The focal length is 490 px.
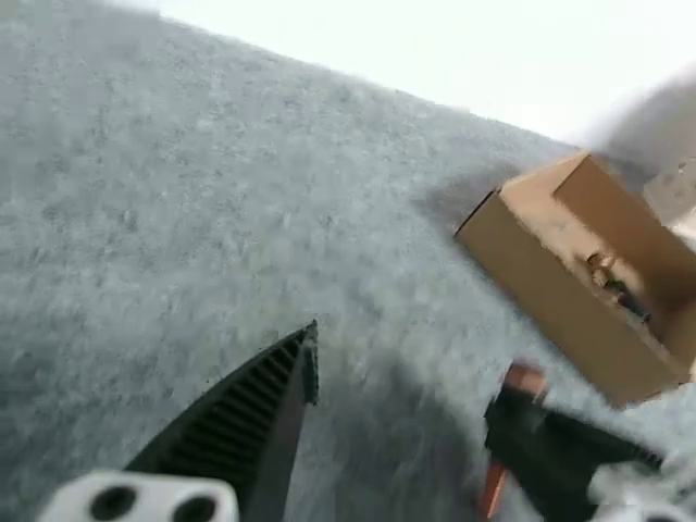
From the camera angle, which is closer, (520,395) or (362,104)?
(520,395)

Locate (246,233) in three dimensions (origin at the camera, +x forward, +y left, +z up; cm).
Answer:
(26.8, 5.6, 1.4)

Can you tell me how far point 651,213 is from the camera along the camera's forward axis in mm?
392

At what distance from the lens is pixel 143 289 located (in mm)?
221

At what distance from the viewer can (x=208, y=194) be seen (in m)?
0.274

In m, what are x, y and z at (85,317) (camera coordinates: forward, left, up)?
(0.203, 0.108, -0.024)

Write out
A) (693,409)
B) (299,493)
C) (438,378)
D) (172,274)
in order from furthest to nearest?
(693,409), (438,378), (172,274), (299,493)

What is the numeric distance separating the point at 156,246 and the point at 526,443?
0.609 feet

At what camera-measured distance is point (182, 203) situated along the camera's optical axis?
10.31 inches

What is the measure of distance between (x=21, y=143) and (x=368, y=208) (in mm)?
194

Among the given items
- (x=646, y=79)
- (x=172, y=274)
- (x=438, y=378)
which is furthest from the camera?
(x=646, y=79)

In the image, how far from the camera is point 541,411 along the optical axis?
205 mm

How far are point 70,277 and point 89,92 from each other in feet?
0.434

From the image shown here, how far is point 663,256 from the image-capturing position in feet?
1.293

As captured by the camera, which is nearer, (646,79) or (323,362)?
(323,362)

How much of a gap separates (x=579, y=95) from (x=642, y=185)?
142mm

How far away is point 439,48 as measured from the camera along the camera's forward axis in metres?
0.421

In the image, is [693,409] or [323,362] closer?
[323,362]

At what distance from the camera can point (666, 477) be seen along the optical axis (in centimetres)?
17.2

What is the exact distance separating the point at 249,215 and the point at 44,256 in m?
0.102

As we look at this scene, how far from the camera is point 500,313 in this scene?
312 mm

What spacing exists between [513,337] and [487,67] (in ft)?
0.864

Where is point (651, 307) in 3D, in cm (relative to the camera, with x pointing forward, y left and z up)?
(39.2, -24.1, -3.8)
